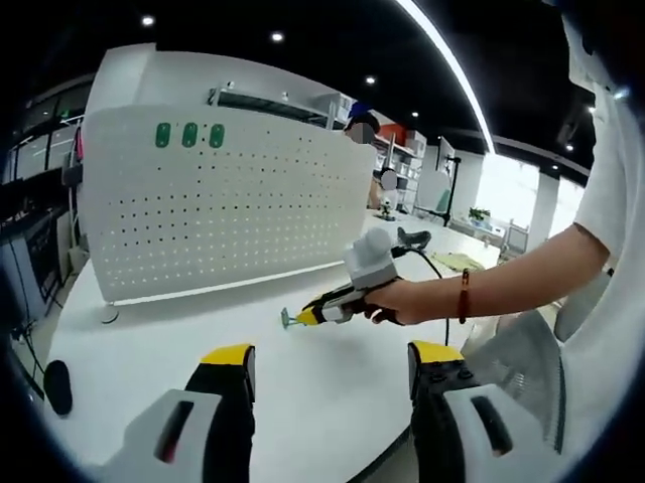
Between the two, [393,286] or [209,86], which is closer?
[393,286]

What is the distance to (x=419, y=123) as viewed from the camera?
4.263m

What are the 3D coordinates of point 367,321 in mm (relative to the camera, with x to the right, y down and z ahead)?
(80, 151, 407)

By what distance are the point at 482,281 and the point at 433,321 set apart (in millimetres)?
252

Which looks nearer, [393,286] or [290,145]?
[393,286]

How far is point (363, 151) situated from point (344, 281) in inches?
14.36

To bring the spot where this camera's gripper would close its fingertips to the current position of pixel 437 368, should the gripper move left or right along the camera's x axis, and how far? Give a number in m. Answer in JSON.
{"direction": "right", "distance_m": 0.054}

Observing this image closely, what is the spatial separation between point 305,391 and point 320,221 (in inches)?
15.93

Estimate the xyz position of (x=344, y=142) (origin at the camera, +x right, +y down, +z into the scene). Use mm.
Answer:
(42, -267, 498)

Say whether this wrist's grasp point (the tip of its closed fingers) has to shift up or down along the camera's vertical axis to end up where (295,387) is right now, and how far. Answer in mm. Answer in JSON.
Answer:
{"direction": "down", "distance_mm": 141}

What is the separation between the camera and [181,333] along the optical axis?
27.3 centimetres

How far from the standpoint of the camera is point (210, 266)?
1.280 ft

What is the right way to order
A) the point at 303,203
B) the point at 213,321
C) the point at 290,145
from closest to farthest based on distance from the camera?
the point at 213,321
the point at 290,145
the point at 303,203

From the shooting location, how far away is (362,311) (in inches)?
12.02

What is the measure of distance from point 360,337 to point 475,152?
6.012 m

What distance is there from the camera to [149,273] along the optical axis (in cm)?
30.2

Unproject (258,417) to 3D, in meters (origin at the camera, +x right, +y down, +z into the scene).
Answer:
(-0.083, 0.204, 0.184)

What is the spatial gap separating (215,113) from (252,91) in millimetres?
2768

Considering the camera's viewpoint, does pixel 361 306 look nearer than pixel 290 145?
Yes

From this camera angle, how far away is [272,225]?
45.8 centimetres

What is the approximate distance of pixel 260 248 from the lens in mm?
458

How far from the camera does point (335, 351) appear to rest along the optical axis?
319 mm

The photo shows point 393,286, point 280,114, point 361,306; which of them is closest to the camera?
point 393,286

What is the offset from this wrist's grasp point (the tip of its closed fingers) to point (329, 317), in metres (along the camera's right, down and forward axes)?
(0.004, 0.055, 0.182)

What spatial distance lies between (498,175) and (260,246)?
593.7 cm

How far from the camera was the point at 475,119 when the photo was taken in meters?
3.122

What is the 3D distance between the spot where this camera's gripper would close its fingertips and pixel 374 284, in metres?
0.169
